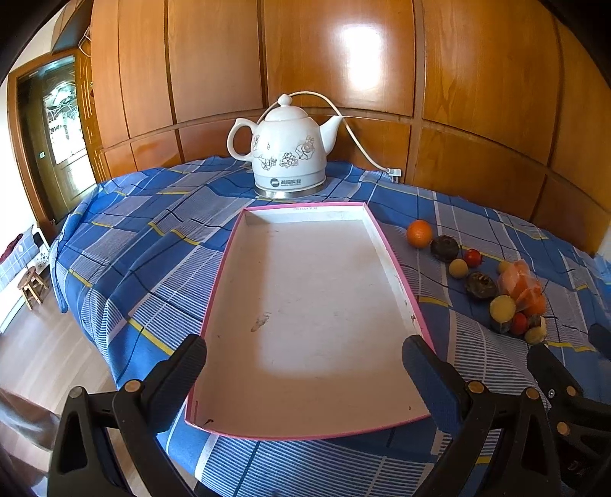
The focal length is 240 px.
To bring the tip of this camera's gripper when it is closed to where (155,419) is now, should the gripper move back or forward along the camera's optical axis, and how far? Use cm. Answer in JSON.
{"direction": "back", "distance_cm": 7.6}

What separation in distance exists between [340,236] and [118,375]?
0.337m

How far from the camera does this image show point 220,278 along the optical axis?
23.5 cm

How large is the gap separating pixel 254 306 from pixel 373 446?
0.174 metres

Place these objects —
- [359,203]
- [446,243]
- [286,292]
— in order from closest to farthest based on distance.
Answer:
1. [286,292]
2. [446,243]
3. [359,203]

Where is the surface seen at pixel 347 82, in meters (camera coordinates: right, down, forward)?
(0.100, -0.422, 0.411)

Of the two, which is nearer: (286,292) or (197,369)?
(197,369)

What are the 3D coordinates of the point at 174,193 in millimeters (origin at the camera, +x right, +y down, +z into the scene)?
(-325, -185, 507)

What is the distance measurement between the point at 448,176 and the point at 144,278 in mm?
640

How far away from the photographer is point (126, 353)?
19.4 cm

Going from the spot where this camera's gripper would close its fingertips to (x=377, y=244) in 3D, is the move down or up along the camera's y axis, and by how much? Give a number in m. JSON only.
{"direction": "up", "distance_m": 0.064}

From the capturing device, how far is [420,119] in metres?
0.410

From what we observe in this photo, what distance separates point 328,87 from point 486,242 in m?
0.478

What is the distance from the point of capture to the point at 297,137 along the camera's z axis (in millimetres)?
368

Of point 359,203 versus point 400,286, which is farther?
point 359,203

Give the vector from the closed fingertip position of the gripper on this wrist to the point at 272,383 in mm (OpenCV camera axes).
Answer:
(-25, 61, 44)

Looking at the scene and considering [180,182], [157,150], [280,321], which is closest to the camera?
[280,321]

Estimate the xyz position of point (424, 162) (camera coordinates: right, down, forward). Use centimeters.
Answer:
(28.9, -24.8, 46.7)

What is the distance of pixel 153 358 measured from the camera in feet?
0.625

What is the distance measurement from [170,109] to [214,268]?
731mm

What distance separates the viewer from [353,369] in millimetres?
181

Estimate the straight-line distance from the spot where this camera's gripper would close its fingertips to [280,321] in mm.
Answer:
96

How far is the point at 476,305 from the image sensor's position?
22.9cm

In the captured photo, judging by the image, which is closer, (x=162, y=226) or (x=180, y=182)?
(x=162, y=226)

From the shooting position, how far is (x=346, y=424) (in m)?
0.146

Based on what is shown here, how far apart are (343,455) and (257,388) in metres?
0.088

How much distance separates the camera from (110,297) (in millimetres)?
216
